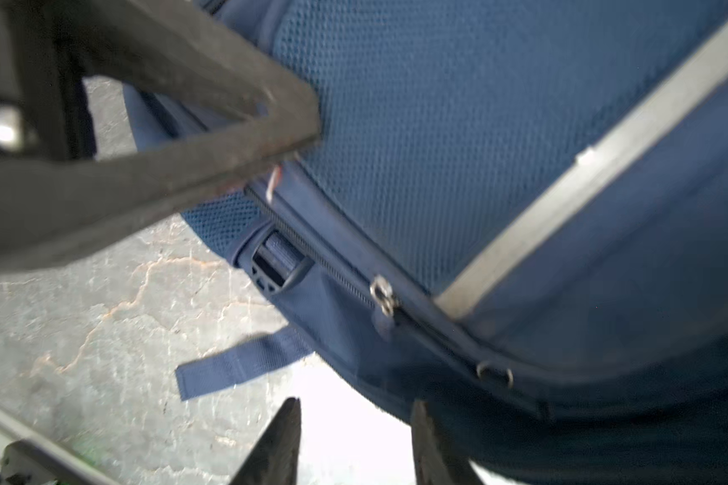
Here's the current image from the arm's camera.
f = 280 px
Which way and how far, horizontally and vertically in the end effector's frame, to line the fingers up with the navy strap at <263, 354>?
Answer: Left: 2.6 inches and down: 2.6 inches.
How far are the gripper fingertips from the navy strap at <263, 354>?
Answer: 5.1 inches.
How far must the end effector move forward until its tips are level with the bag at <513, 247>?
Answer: 0.5 inches.
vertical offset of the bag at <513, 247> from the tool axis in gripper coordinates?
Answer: Up: 2.0 inches.
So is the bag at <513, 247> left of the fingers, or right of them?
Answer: Right.
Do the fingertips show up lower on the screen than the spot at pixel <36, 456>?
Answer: No.
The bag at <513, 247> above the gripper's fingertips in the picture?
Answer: Yes.
